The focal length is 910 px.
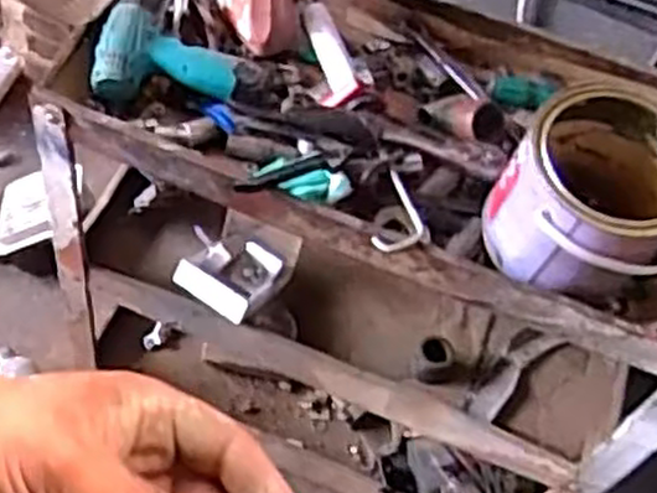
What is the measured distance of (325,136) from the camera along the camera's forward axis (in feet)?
3.103

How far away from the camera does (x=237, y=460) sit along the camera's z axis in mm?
374

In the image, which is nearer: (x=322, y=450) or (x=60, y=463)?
(x=60, y=463)

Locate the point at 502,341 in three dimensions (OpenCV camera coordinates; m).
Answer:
(0.231, 0.127, 1.261)

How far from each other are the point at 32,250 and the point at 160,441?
1.376 m

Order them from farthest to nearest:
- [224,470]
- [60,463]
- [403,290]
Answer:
[403,290], [224,470], [60,463]

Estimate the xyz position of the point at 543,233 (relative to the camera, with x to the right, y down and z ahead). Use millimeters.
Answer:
(192, -12, 847)

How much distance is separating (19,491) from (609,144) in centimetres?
75.1

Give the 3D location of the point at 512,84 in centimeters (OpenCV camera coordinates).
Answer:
(20.8, -18.5, 106.2)

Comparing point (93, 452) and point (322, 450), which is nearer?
point (93, 452)

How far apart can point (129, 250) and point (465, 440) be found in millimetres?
537

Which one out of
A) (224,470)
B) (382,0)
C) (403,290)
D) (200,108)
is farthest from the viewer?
(403,290)

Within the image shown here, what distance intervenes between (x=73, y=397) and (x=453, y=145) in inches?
26.59

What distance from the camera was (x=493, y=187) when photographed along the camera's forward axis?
0.948 m

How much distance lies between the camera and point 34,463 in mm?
330

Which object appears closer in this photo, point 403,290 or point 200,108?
point 200,108

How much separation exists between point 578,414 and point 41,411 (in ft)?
3.309

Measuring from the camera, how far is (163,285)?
1201 millimetres

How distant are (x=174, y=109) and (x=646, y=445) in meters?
0.628

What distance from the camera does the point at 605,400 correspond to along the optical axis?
1.229 meters

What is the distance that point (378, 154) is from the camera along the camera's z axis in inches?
37.31

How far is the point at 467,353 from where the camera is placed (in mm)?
1256

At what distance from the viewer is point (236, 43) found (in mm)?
1056
